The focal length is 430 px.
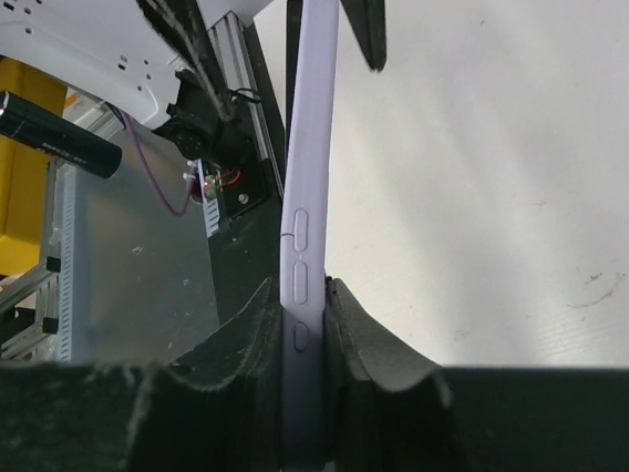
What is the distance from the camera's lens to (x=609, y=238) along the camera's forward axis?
13.91 inches

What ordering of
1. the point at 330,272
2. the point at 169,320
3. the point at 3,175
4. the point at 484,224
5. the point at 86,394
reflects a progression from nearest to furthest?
the point at 86,394
the point at 484,224
the point at 330,272
the point at 169,320
the point at 3,175

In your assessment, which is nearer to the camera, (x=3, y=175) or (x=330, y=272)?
(x=330, y=272)

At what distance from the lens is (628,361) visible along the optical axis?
1.058 feet

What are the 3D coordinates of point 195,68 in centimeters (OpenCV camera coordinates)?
(-5.9, -8.2, 21.0)

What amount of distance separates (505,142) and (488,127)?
2.5 centimetres

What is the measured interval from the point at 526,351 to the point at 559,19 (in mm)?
331

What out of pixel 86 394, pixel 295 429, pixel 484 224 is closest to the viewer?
pixel 86 394

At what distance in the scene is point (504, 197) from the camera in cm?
40.8

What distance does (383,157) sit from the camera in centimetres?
49.3

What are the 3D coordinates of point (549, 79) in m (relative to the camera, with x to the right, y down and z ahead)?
(0.230, -0.153, 0.420)

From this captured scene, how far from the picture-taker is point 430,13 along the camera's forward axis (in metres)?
0.521

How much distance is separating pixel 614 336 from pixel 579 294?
0.039 m

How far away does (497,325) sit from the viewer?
0.377 metres

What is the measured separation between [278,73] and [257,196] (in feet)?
0.656

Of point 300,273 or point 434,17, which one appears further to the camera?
point 434,17

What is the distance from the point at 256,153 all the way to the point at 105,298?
351 mm

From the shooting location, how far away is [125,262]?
69.5 centimetres

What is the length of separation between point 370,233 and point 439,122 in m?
0.142

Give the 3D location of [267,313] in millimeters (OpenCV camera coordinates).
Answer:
(-11, 19, 105)

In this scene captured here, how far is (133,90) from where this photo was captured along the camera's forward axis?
0.482m

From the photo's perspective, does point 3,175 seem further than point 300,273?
Yes

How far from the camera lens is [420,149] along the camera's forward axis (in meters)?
0.471
